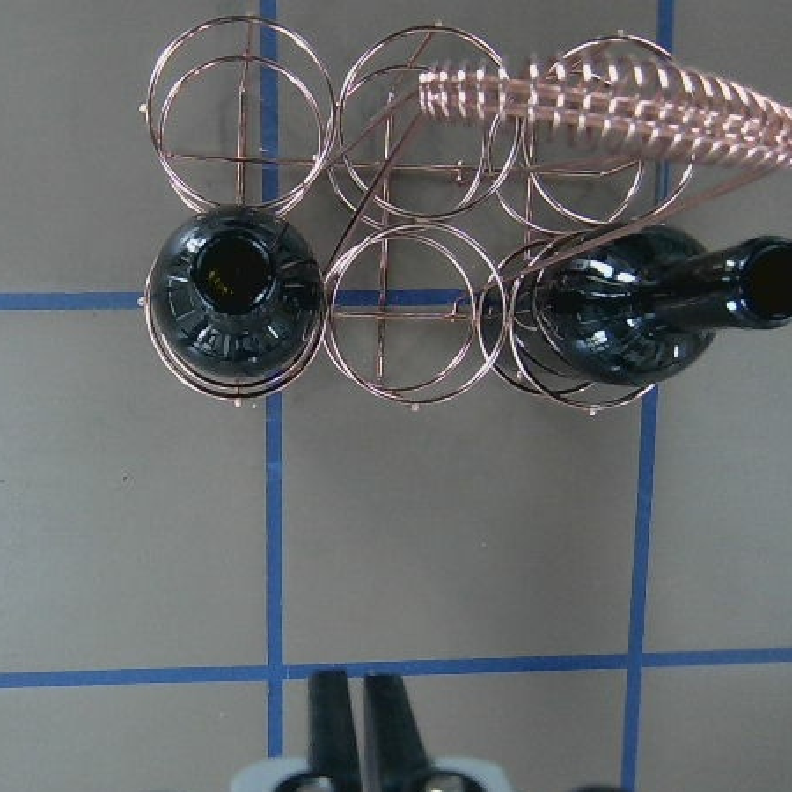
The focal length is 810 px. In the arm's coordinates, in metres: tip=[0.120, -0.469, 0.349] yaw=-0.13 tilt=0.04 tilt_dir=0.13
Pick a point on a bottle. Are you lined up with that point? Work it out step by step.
Bottle: pixel (233, 286)
Where the gripper would land: (292, 469)
Offset right in the picture ≈ -0.026 m
Offset up in the picture ≈ 0.093 m
Picture right, in the arm's axes = (cos(yaw), sin(yaw)) = (cos(-0.13), sin(-0.13)) = (0.992, -0.130)
Picture up, in the arm's axes = (-sin(yaw), cos(yaw)) = (0.130, 0.992)
Move = offset right * picture right + offset up * picture up = -0.026 * (0.992, -0.130) + 0.093 * (0.130, 0.992) = (-0.014, 0.096) m
Goal = tip + move = (0.120, -0.469) + (-0.014, 0.096) = (0.106, -0.373) m
Distance to move = sqrt((-0.014)^2 + 0.096^2) = 0.097 m
Lined up (within 0.02 m)? 0.097 >= 0.02, so no
